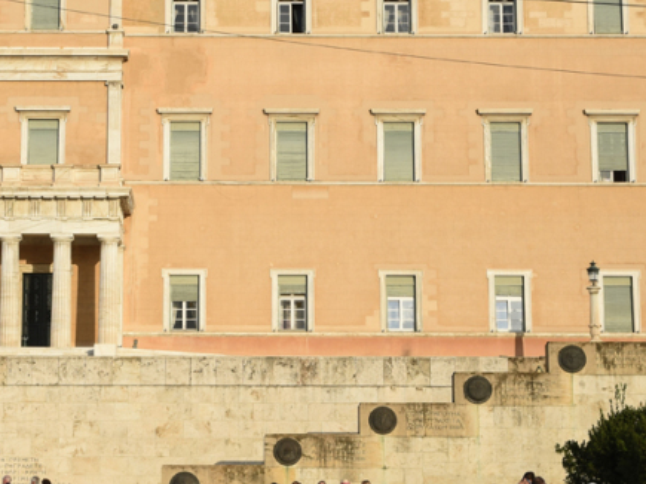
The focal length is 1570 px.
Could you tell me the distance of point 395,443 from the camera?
1320 inches

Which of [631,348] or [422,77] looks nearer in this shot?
[631,348]

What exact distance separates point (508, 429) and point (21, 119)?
18144 millimetres

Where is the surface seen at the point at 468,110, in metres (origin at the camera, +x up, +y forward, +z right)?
(3.84, 46.54, 4.22)

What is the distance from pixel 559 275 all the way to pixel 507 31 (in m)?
7.35

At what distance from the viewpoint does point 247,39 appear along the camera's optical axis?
46.1 meters

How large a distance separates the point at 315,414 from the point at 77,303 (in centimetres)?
1121

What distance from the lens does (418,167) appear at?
46.2 meters

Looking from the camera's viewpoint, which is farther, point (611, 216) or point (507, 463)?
point (611, 216)

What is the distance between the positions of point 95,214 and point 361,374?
9.96 meters

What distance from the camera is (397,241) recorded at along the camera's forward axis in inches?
1804

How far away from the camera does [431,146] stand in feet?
152

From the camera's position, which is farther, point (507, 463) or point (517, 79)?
point (517, 79)

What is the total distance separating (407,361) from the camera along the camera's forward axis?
120ft

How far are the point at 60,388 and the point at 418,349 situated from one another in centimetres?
1285

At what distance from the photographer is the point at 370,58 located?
46.4 meters

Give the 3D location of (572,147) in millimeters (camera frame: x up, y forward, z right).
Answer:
(2753, 46720, 7202)

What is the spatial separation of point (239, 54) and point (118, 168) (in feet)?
19.0

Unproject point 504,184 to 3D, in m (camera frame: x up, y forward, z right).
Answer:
(1.66, 46.30, 5.20)

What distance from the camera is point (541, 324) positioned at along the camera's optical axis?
4585 cm

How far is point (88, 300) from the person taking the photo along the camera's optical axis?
44493 mm
